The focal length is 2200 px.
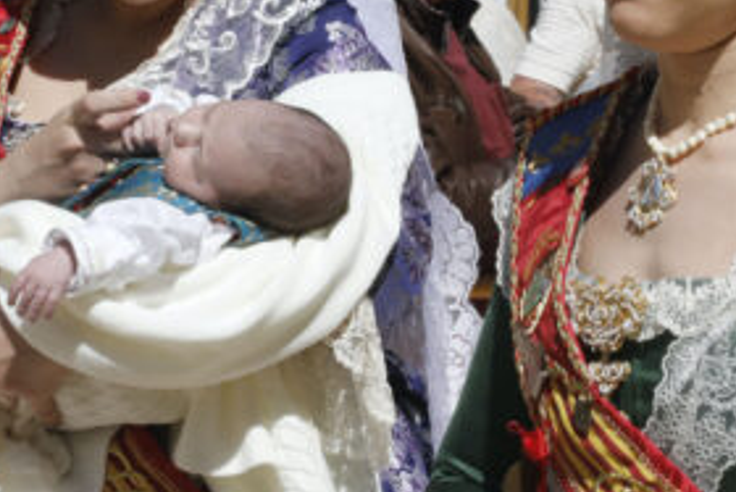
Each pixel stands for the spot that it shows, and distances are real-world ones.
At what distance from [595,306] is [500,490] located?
302mm

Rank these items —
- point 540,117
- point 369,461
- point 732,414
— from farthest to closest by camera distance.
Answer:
point 369,461 > point 540,117 > point 732,414

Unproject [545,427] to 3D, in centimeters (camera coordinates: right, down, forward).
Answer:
(17, 18, 215)

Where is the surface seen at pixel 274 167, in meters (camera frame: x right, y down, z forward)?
(-0.11, -0.09, 2.57)

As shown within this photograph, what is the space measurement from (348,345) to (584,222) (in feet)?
1.85

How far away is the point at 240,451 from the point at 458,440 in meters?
0.49

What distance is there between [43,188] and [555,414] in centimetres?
84

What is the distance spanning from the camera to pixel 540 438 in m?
2.19

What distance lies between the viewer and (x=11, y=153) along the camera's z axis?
278cm

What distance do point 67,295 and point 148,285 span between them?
110 millimetres

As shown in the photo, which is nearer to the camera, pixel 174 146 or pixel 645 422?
pixel 645 422

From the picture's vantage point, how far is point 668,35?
6.63ft

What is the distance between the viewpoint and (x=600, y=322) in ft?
6.70

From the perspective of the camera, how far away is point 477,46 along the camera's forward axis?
15.7ft

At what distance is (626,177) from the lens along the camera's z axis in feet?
7.12

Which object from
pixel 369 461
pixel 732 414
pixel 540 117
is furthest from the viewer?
pixel 369 461

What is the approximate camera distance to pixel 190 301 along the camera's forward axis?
2.51m

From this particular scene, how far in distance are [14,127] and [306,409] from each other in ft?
1.84

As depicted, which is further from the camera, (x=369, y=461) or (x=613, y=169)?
(x=369, y=461)

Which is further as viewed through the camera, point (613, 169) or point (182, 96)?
point (182, 96)

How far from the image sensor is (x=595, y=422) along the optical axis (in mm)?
2043

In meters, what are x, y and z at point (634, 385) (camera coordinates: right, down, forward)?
(0.24, 0.13, 2.01)

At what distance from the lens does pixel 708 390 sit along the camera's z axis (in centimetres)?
195
